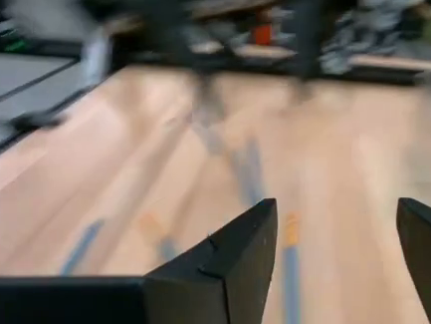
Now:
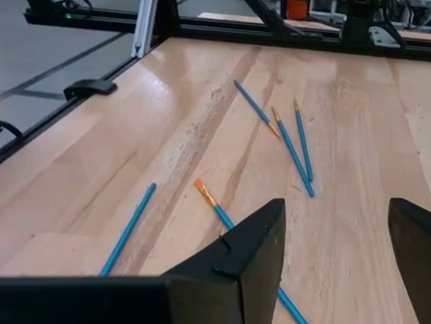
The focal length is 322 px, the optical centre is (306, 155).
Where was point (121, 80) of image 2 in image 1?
[72, 110]
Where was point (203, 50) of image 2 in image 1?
[160, 78]
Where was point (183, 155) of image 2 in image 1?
[132, 188]
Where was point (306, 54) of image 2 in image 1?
[264, 80]
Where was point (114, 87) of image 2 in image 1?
[63, 118]
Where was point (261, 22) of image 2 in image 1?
[220, 49]
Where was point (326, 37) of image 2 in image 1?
[283, 63]
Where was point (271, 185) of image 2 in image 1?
[223, 216]
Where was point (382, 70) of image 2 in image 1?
[337, 94]
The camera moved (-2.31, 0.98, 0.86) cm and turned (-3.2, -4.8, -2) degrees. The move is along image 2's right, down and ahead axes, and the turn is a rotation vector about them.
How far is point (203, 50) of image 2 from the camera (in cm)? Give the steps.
Match in image 1: (160, 78)
Lens distortion: small
With the camera's turn undone = (160, 78) rotated by (3.2, 4.8, 2) degrees = (192, 57)
Disparity in x = 192 - 203 = -11 px
Pixels from centre = 192 - 306 = -114 px
Depth = (focal length * move right - pixels from centre * move ahead) / disparity = (322 * (-2.31) - (-114) * 0.86) / (-11) = (-743.82 - (-98.04)) / (-11) = -645.78 / (-11) = 58.7 cm
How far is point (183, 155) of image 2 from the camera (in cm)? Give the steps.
Match in image 1: (132, 188)
Lens distortion: small
With the camera's turn undone = (132, 188) rotated by (3.2, 4.8, 2) degrees = (165, 164)
Disparity in x = 165 - 183 = -18 px
Pixels from centre = 165 - 306 = -141 px
Depth = (focal length * move right - pixels from centre * move ahead) / disparity = (322 * (-2.31) - (-141) * 0.86) / (-18) = (-743.82 - (-121.26)) / (-18) = -622.56 / (-18) = 34.6 cm
